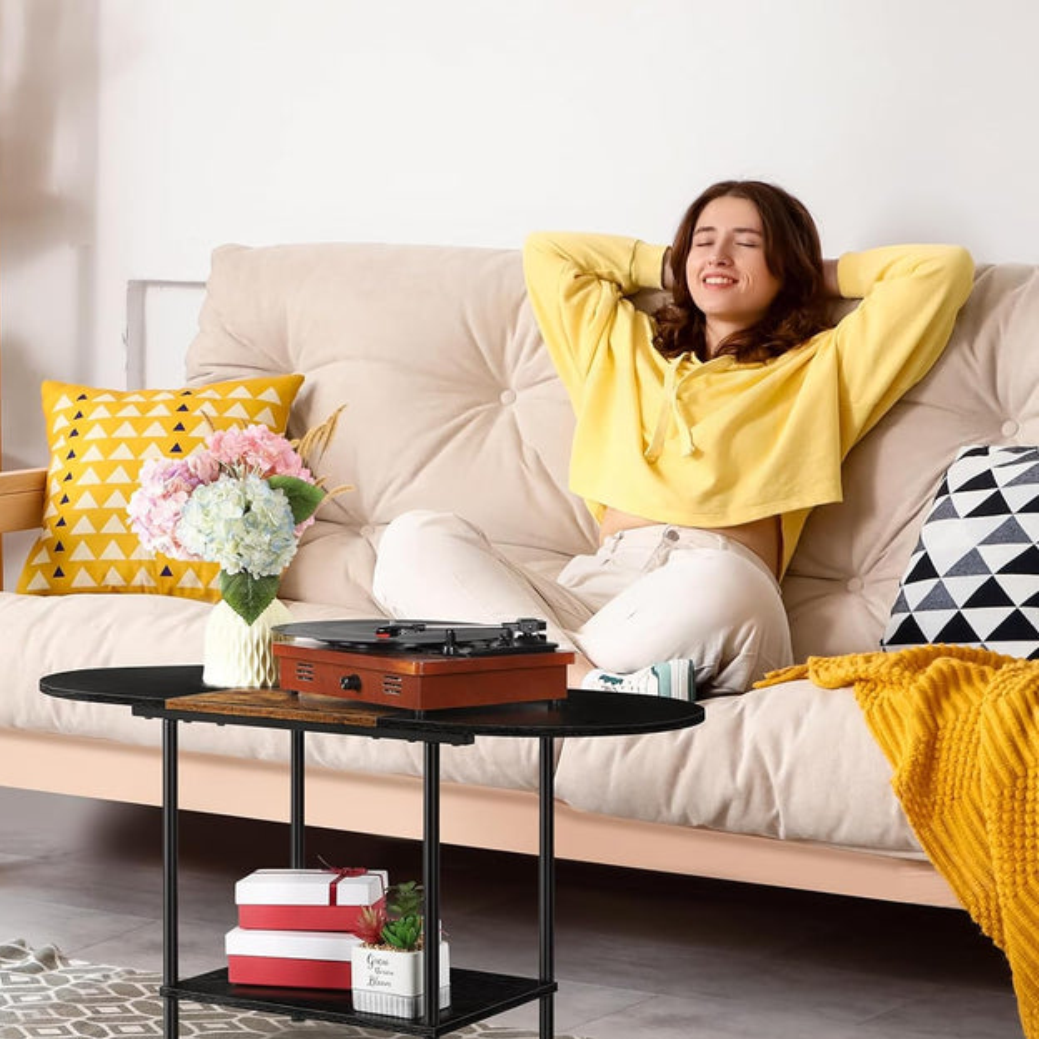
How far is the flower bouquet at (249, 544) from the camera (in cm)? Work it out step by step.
Opposite edges: (234, 426), (234, 689)
Real span ~ 29.4 cm
Span in the image = 689 - 426 = 263 px
Focal length ~ 3600 px
Depth = focal length * real span / span in the image = 3600 * 29.4 / 263 = 402.4 cm
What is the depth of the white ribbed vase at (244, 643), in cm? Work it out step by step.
Opposite edges: (222, 600), (222, 689)
Real span ~ 9.9 cm
Span in the image = 689 - 600 = 89 px
Depth = focal length * real span / span in the image = 3600 * 9.9 / 89 = 400.4 cm
